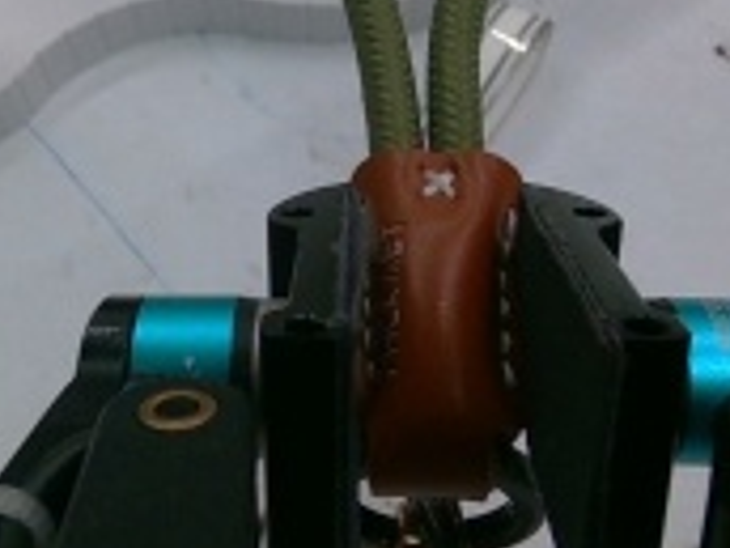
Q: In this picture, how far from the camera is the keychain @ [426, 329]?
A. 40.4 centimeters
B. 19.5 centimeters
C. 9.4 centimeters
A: C
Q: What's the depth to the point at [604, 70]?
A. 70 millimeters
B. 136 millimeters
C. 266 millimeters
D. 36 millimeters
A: C
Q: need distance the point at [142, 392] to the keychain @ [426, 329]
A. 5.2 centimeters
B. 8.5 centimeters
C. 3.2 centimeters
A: C
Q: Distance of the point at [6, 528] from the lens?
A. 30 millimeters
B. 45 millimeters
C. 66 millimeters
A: C
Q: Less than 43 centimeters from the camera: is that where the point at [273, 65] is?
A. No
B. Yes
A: B
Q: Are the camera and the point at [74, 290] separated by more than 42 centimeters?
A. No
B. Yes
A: A
